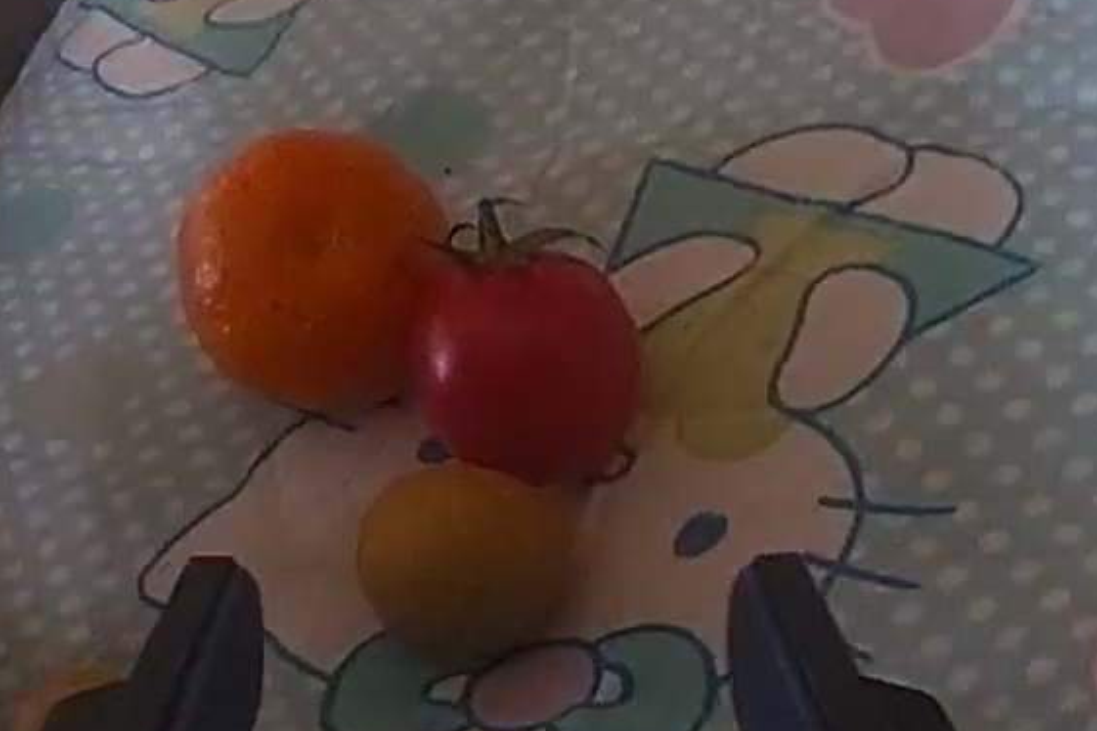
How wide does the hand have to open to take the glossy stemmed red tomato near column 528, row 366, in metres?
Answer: approx. 0.029 metres
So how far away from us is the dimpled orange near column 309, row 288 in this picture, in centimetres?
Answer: approx. 16.2 centimetres
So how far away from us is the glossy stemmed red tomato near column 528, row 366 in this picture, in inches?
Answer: approx. 5.9 inches
